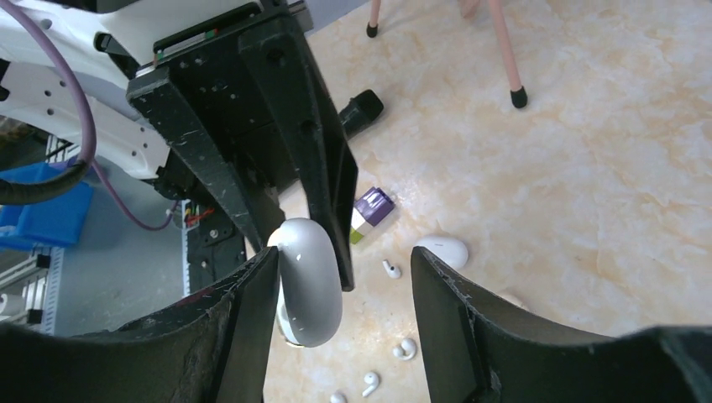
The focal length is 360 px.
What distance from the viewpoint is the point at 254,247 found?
0.17 metres

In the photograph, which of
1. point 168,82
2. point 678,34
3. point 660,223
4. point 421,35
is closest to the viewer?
point 168,82

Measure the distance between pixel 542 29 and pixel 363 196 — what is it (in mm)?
348

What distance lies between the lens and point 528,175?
45.4 centimetres

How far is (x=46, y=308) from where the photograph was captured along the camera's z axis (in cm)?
75.0

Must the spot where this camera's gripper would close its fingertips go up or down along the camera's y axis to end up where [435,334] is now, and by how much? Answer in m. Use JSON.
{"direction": "down", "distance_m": 0.019}

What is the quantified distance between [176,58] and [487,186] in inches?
16.03

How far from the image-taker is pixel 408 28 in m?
0.61

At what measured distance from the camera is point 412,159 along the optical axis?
52.7 cm

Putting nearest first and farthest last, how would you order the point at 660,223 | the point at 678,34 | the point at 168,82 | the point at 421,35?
1. the point at 168,82
2. the point at 660,223
3. the point at 678,34
4. the point at 421,35

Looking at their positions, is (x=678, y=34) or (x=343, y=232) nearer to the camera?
(x=343, y=232)

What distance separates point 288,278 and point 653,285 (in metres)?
0.40

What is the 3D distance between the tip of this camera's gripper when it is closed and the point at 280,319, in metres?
0.04

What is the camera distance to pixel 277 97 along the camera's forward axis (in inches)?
5.87

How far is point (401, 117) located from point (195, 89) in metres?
0.43

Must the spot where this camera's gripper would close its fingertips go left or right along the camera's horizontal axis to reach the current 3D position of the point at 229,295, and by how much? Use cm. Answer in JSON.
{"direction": "left", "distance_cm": 2.8}

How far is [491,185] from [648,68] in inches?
9.13

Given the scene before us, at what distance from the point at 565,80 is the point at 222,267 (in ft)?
1.89

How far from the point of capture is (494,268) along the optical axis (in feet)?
1.43

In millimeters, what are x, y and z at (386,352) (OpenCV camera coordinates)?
(38, 186, 454)

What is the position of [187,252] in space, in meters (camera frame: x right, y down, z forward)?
(-0.298, 0.085, 0.638)

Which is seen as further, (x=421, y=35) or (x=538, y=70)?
(x=421, y=35)

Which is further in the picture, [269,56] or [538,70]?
[538,70]

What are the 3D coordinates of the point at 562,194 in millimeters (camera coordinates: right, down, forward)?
(246, -12, 431)

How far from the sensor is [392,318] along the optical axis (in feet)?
1.52

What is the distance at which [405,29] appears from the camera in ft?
2.01

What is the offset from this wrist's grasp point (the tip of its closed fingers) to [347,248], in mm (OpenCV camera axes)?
(-1, 2, 38)
